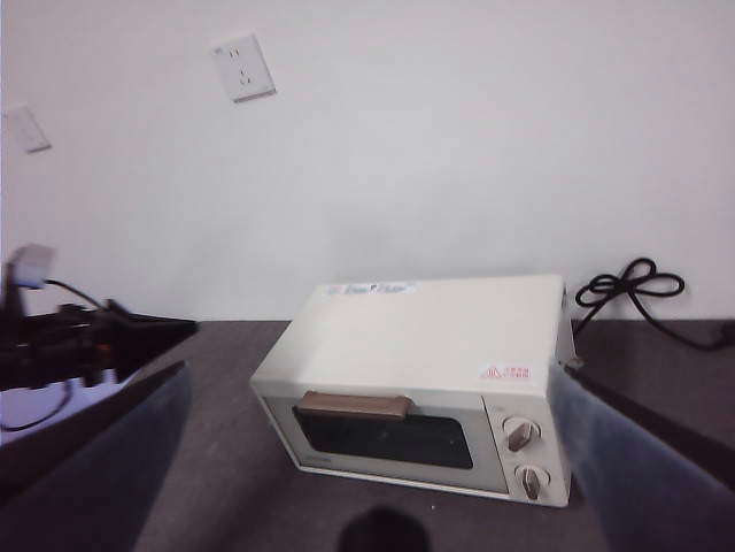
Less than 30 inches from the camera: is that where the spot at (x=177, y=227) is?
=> no
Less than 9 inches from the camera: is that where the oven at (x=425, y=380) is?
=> no
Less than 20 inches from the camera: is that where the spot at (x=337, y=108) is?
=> no
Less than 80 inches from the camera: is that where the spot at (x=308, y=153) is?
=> yes
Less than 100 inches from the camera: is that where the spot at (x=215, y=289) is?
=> yes
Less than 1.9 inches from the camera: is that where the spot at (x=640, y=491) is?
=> no
